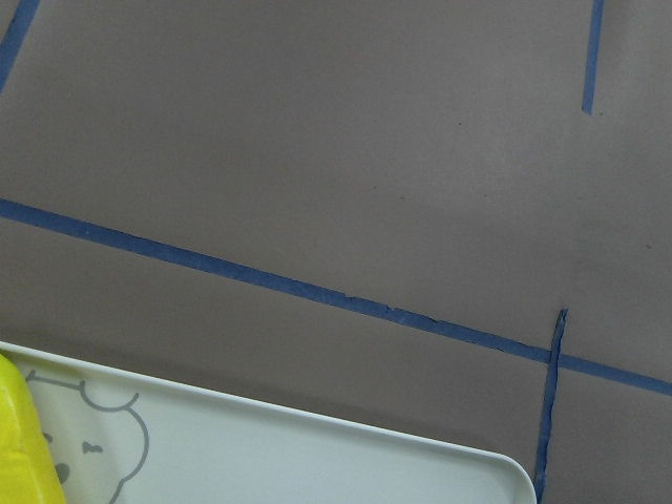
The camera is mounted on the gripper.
Operator: So is the point at (626, 144) further from the camera than 100 centimetres, would you say? (Y/N)
Robot: N
Operator: Which sits closer to the camera, the point at (589, 457) or the point at (159, 148), in this frame?
Robot: the point at (159, 148)
Operator: Can you tell if the point at (35, 243) is more than 66 centimetres away from the camera? (Y/N)
Robot: N
Operator: So how far away from us is the point at (17, 265) in this picture? A rough figure will do. Spell it out.
Robot: twenty-seven centimetres
